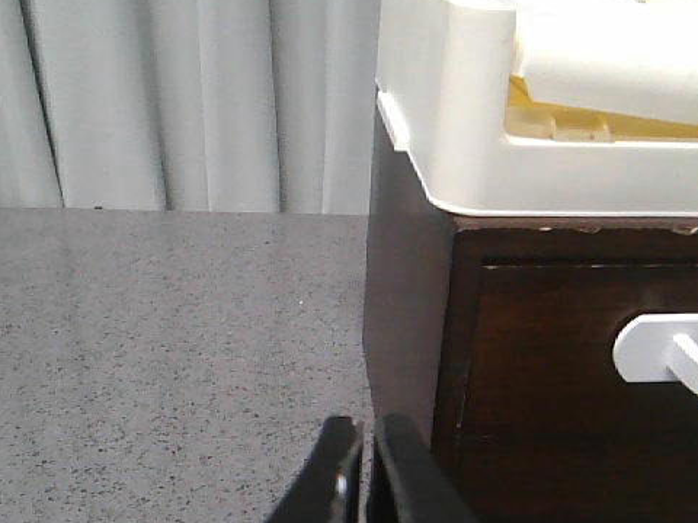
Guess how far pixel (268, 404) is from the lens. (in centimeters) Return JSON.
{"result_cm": 48.9}
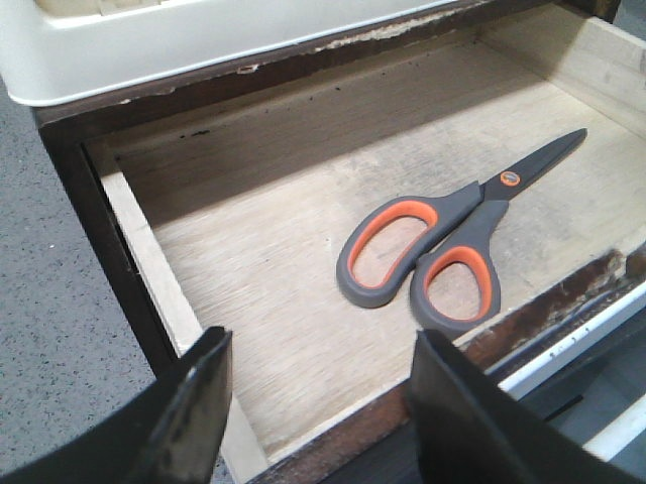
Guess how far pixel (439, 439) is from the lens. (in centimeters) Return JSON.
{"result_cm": 9.4}
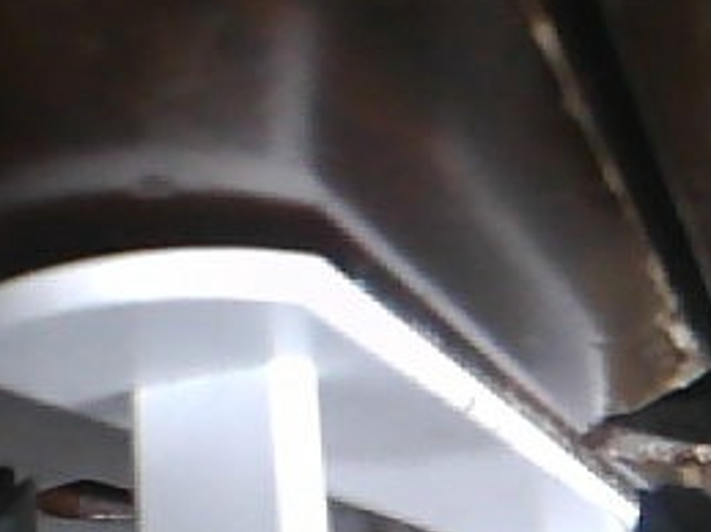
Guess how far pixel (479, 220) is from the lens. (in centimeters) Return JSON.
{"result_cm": 9.5}
